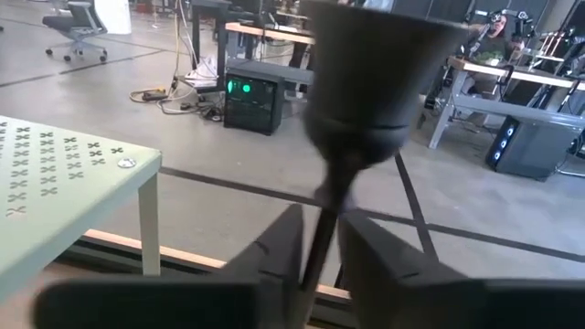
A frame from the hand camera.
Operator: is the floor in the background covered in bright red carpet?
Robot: no, it's a plain grey floor with dark lines across it.
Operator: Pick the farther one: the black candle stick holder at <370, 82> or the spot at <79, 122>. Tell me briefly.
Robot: The spot at <79, 122> is further away.
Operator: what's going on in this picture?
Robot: a gripper has a dark, cup-topped object with a thin stem in front of the camera, with a pale perforated table on the left and a workspace with desks and computers behind.
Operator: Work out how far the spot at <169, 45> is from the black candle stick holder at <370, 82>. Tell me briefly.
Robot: Around 577 cm.
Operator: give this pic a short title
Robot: gripper view of a workshop floor
